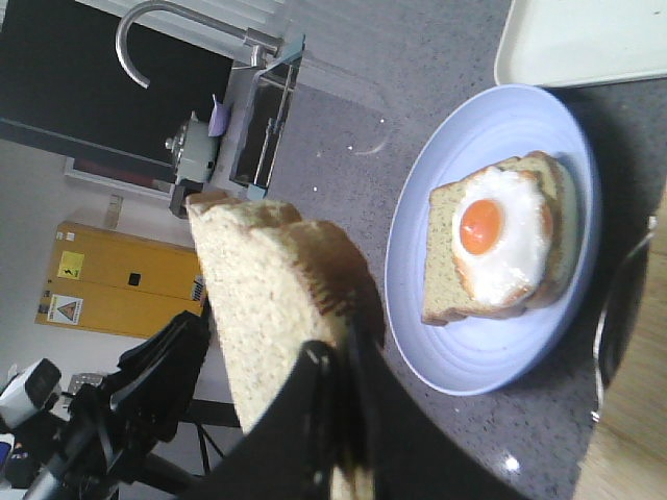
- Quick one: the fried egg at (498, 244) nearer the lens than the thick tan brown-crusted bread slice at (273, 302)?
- no
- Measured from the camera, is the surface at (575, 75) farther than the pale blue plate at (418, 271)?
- no
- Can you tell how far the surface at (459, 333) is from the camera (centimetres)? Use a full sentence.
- The surface at (459, 333) sits 38.5 centimetres from the camera.
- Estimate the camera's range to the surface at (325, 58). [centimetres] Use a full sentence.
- Seen from the camera, the surface at (325, 58) lies at a depth of 86.6 centimetres.
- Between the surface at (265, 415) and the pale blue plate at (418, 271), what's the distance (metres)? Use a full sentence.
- The distance separating the surface at (265, 415) and the pale blue plate at (418, 271) is roughly 0.376 metres.
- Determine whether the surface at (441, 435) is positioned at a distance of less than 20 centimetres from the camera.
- yes
